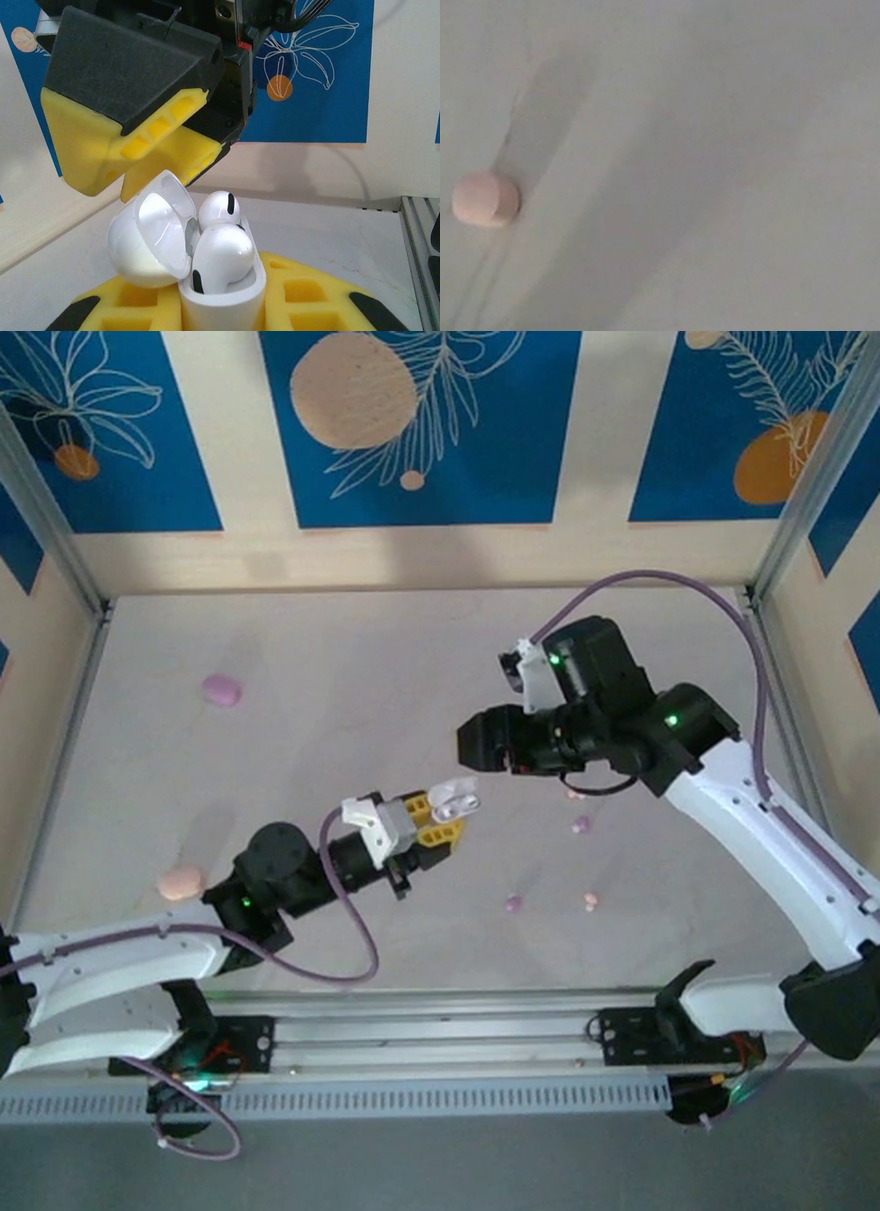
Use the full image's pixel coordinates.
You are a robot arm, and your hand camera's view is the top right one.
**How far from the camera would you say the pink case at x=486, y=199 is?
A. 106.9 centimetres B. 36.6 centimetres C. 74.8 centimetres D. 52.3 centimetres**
D

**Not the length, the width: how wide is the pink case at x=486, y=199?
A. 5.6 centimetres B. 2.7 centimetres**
A

